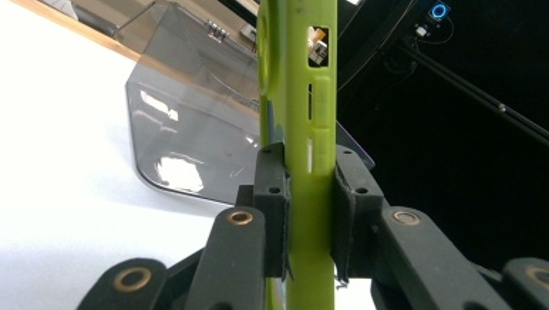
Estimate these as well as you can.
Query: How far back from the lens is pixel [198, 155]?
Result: 231 mm
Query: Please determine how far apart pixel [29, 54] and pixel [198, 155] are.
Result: 173 mm
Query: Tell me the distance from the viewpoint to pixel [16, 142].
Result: 185 mm
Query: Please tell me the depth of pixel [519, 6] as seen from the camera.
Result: 1090 mm
